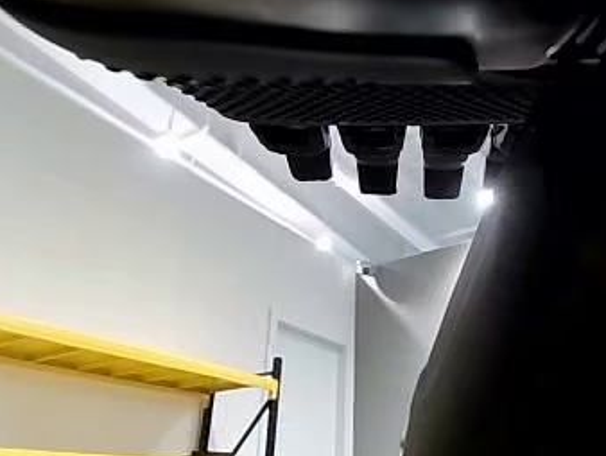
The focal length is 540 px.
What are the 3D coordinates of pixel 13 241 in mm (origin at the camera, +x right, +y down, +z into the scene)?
(-825, 37, 1833)

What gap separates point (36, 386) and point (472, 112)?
6.110 feet

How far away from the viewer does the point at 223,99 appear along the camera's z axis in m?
0.079

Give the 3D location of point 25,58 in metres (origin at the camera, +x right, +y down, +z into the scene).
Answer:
(-0.854, -0.542, 1.966)

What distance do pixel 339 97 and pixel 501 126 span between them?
3.1cm

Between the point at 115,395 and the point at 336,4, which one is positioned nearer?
the point at 336,4

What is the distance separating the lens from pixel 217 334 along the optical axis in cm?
225.1

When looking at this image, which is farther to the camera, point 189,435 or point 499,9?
point 189,435

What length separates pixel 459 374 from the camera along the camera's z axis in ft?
0.244

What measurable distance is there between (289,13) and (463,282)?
44 millimetres

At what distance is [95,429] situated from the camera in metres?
1.796

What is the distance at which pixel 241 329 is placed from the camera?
233.4cm

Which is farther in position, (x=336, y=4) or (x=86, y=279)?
(x=86, y=279)

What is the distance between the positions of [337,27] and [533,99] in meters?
0.026

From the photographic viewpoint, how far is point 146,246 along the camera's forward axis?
83.49 inches

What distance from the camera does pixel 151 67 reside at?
2.74 inches

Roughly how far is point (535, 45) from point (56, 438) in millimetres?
1908

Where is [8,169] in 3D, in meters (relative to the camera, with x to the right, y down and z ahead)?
(-0.858, -0.177, 1.873)

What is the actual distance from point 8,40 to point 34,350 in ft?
3.177

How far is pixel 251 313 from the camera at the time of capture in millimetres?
2394

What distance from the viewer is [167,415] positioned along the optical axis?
1948mm
